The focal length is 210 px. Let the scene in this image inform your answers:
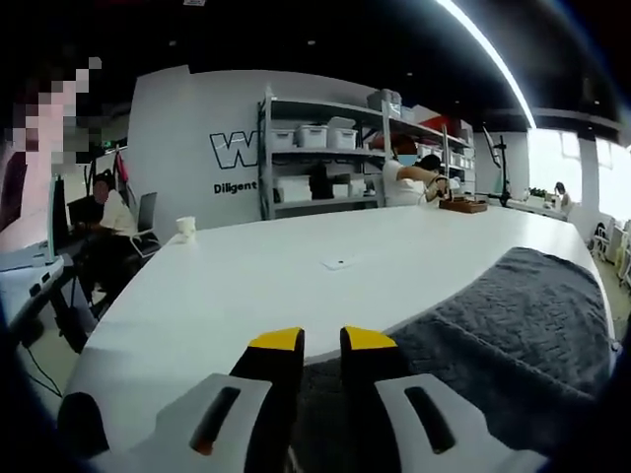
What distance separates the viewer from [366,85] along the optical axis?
2.786 meters

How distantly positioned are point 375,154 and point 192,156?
7.052 feet

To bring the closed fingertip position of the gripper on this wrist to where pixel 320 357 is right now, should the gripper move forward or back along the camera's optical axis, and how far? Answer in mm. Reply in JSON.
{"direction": "forward", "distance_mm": 54}

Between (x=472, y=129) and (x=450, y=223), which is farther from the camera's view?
(x=472, y=129)

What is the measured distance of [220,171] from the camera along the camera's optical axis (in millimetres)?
2237

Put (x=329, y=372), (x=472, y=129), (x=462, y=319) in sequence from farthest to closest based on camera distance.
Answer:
(x=472, y=129) > (x=462, y=319) > (x=329, y=372)

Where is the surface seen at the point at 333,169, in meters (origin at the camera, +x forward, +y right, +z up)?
(2.867, 0.208, 0.946)

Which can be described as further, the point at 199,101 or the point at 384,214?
the point at 199,101

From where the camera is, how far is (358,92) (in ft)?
9.018

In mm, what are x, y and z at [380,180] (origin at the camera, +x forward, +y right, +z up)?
(1685, 519, 474)

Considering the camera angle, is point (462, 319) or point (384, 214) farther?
point (384, 214)

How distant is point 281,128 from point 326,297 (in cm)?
256.9

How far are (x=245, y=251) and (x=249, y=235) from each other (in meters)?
0.181

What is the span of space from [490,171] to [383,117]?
4.382m

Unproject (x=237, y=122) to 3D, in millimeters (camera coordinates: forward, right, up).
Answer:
(2165, -1012, 1406)

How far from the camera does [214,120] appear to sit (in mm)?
2022

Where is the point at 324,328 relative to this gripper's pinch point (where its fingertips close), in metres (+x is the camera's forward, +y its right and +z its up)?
(0.109, 0.009, -0.060)

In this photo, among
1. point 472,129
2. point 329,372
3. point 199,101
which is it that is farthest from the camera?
point 472,129

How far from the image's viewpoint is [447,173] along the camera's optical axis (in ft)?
9.994

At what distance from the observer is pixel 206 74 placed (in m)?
1.767

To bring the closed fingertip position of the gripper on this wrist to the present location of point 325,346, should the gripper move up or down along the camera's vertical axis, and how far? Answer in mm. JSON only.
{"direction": "down", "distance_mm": 68}

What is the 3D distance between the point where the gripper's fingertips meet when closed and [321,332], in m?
0.120

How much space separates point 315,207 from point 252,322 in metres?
2.666

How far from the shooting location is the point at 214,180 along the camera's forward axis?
2.227m

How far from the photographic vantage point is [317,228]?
29.64 inches

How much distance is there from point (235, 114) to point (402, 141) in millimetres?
1970

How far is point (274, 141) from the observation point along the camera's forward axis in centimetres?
200.2
